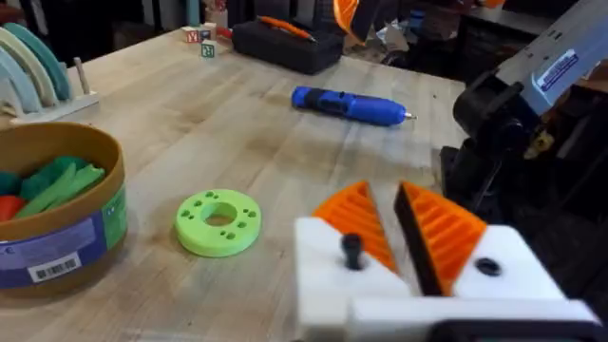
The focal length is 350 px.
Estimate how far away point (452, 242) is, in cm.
12.1
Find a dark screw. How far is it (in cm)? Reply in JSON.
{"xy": [353, 249], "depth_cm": 10.7}
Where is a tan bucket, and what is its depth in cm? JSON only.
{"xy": [85, 228], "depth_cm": 26.6}
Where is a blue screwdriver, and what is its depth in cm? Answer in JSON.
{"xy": [347, 104], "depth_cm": 61.6}
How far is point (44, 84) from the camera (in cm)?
47.2
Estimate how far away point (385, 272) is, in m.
0.105
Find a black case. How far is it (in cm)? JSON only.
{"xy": [284, 43], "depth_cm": 77.2}
